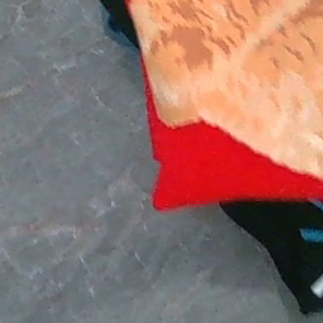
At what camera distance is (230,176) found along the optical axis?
0.580 feet

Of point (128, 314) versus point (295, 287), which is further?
point (128, 314)

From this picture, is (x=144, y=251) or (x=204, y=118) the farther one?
(x=144, y=251)

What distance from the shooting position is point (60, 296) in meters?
0.277

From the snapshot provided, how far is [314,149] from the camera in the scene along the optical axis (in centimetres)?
16.9

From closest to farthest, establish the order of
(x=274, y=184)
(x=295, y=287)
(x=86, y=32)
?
(x=274, y=184)
(x=295, y=287)
(x=86, y=32)

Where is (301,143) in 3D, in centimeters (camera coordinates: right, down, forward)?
(3.8, -0.5, 17.0)

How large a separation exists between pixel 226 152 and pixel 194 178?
0.013 metres

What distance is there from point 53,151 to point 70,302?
0.080 meters

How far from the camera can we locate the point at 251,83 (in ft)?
0.573

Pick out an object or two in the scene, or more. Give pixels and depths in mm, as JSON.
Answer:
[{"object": "red shirt", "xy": [196, 164], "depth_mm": 181}]

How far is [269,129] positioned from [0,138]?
0.183 meters

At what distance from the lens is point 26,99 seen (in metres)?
0.318

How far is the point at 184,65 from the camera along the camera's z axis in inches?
7.07

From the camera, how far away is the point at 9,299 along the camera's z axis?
281 millimetres

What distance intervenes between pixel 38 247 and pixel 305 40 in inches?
6.78

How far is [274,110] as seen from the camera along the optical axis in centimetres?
17.2

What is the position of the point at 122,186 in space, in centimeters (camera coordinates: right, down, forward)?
(-2.0, 1.3, 29.1)
